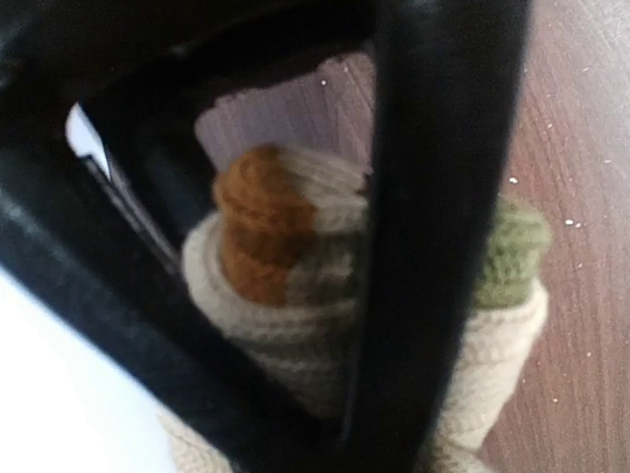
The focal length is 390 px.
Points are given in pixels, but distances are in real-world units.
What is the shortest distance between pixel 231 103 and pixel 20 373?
0.469 m

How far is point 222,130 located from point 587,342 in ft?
1.333

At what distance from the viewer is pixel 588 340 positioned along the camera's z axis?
0.782 feet

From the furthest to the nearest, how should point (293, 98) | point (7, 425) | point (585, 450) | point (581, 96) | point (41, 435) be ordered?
point (41, 435) → point (7, 425) → point (293, 98) → point (585, 450) → point (581, 96)

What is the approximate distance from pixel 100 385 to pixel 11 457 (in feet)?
0.607

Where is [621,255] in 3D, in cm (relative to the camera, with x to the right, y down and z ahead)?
(21.4, 1.0, 21.8)

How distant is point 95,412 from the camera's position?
0.489 meters

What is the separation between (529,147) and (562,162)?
0.027 meters

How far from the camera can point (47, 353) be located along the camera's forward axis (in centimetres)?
46.7

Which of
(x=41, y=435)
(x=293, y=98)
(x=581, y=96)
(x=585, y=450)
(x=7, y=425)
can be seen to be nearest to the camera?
(x=581, y=96)

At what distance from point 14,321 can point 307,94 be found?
0.504 m

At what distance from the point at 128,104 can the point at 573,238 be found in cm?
27.9

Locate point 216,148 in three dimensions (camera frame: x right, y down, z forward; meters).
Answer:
(-0.111, -0.100, 0.430)

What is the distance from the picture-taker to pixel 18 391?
415 mm

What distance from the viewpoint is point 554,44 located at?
22.0 cm

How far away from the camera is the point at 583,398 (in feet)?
0.797

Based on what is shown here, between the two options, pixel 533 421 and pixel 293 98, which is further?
pixel 293 98

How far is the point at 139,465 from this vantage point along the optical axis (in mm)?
508

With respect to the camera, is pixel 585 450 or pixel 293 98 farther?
pixel 293 98

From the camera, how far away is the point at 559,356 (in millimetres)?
253

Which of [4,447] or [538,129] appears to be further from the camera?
[4,447]

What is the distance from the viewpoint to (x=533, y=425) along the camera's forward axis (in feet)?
0.885

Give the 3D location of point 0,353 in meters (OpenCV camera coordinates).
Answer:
(-0.444, 0.157, 0.414)
